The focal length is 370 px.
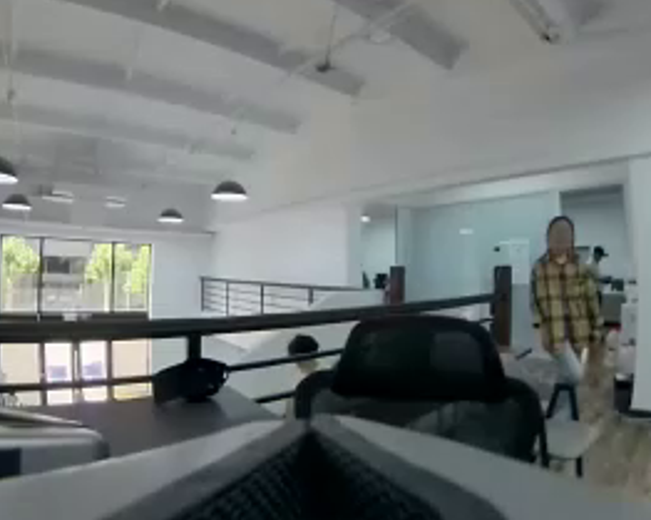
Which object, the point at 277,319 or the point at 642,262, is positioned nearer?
the point at 277,319

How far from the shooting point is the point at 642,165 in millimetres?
2599

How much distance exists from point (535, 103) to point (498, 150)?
1.972ft

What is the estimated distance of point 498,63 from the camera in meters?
3.519

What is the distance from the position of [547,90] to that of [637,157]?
42.03 inches

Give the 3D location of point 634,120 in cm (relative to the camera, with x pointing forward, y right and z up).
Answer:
(256.4, 265.7, 113.9)

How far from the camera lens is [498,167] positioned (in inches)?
139.90

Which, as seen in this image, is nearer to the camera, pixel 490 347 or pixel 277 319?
pixel 490 347

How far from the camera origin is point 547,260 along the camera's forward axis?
99.51 inches

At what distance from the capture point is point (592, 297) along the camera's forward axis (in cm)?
235.3

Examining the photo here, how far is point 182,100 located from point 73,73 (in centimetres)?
144.7

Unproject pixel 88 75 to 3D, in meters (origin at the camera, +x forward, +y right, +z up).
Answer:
(3.777, -2.894, 2.207)

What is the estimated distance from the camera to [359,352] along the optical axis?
766mm

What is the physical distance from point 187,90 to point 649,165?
527.9cm

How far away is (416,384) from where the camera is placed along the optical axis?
0.766 metres

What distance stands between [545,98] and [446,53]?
3.960 ft

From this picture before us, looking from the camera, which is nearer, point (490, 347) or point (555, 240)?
point (490, 347)

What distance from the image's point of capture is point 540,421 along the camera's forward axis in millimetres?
712

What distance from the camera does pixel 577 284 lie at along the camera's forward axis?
7.817 ft

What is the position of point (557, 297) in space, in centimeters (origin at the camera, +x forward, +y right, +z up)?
(244.9, 165.2, -28.4)

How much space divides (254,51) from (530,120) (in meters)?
3.018

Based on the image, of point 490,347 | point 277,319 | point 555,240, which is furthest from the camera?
point 555,240

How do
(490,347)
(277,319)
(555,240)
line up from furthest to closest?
1. (555,240)
2. (277,319)
3. (490,347)
